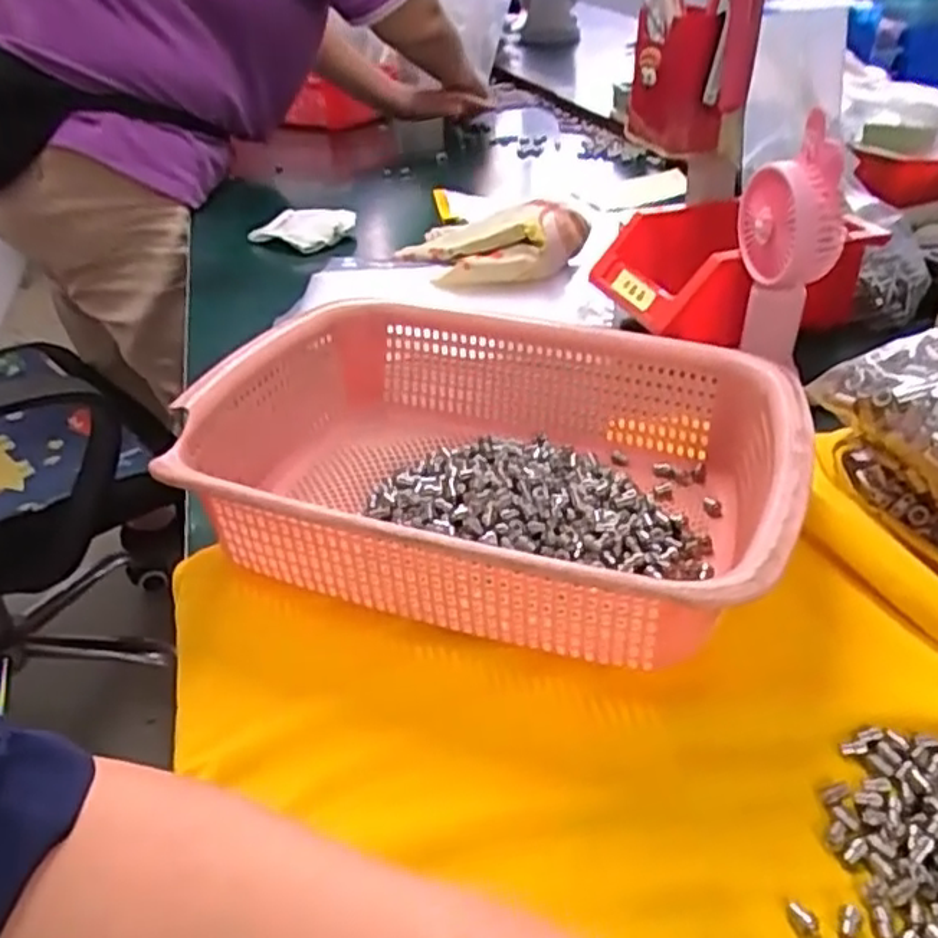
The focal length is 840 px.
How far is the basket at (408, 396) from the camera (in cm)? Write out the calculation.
Opposite edges: (175, 404), (806, 508)
True size ≈ 33.0 cm
Size in the image = √((806 - 175)² + (508 - 404)²) = 640 px
Depth = focal length × true size / size in the image = 840 × 33.0 / 640 = 43.3 cm
